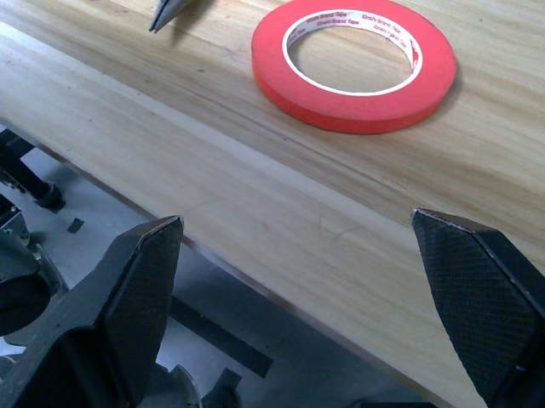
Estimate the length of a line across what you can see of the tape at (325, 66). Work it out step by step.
Real size ~ 11.6 cm
Edges: (253, 66), (456, 66)
Apparent size = 456 - 253 = 203 px
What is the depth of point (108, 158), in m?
0.168
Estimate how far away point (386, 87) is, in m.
0.191
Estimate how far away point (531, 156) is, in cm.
16.6
